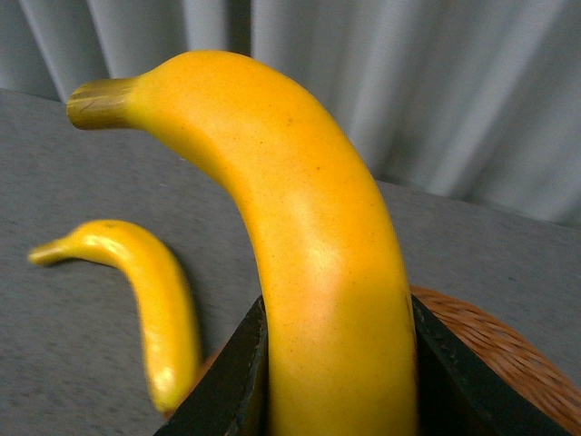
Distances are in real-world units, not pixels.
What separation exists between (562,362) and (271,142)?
1.098ft

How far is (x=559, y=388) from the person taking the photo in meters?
0.212

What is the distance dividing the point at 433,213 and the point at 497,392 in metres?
0.365

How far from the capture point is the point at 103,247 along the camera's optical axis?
0.290 m

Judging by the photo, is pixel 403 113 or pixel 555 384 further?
pixel 403 113

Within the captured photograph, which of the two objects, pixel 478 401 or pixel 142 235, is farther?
pixel 142 235

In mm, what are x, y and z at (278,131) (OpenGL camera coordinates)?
(-3, 20, -81)

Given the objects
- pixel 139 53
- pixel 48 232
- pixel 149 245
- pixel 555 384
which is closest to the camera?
pixel 555 384

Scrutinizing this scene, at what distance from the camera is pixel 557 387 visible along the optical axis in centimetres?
21.3

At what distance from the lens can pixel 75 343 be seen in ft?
0.882

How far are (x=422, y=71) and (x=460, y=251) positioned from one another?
0.186 m

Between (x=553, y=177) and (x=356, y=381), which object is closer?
(x=356, y=381)

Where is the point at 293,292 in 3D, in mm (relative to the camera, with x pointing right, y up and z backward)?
(1, -14, -74)

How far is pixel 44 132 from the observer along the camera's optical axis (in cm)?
43.5

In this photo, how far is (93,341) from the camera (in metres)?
0.271

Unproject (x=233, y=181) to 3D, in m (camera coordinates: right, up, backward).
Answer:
(-0.013, 0.010, -0.085)

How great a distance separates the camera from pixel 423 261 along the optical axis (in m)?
0.350

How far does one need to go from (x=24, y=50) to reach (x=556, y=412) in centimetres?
63.4

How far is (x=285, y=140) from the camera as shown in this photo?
8.0cm

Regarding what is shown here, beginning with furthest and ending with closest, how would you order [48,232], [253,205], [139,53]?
[139,53] → [48,232] → [253,205]

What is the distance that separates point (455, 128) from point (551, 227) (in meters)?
0.160

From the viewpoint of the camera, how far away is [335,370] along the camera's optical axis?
0.225 ft
